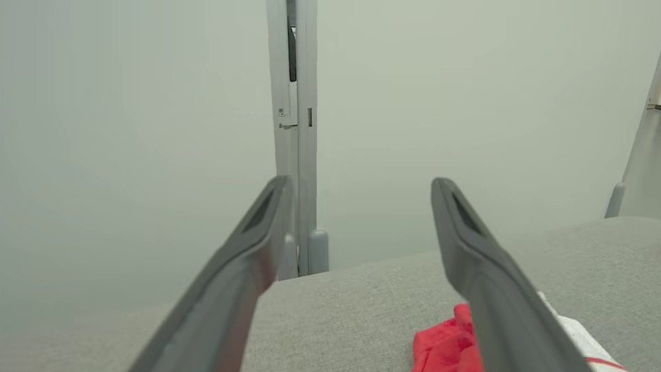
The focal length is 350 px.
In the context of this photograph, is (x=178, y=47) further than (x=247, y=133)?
No

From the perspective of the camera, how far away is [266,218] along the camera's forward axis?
0.089m

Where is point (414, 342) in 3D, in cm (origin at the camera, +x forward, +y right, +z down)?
(29.0, 7.1, 13.0)

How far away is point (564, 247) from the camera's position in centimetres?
45.7

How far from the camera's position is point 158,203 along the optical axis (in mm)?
627

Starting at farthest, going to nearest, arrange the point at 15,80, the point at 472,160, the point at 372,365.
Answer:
the point at 472,160, the point at 15,80, the point at 372,365

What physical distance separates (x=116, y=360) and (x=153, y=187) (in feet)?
1.210

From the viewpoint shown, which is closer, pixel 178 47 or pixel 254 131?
pixel 178 47

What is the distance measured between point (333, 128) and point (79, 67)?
0.413 metres

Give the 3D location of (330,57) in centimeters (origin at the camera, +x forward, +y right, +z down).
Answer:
(61.0, 0.1, -22.9)

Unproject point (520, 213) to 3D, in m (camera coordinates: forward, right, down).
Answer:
(0.902, 0.509, 0.074)

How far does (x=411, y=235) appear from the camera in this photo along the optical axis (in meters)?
0.822

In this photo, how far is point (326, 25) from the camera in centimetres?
58.5

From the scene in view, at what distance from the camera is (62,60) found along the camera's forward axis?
1.659 ft

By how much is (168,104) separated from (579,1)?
2.835 feet

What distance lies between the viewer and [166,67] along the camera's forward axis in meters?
0.547

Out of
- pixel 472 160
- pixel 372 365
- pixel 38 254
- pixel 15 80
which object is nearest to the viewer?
pixel 372 365

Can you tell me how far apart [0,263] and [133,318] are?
0.433 m

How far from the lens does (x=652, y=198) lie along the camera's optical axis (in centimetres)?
175.5

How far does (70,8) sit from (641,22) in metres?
1.183

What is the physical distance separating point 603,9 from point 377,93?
585 mm

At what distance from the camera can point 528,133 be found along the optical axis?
80.5 centimetres

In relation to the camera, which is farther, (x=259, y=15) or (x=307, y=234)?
(x=307, y=234)
